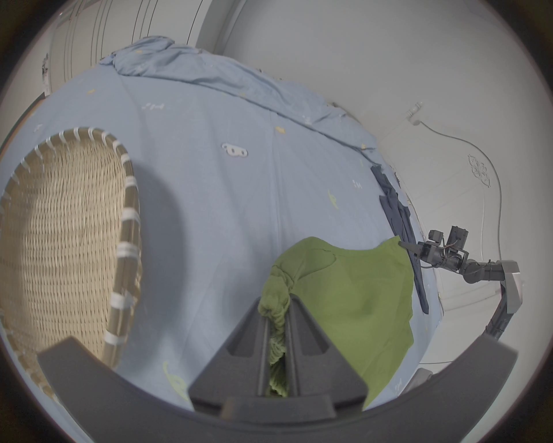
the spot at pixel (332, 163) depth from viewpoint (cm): 43.6
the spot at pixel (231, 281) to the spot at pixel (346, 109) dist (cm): 184.8
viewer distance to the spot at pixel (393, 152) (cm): 95.3
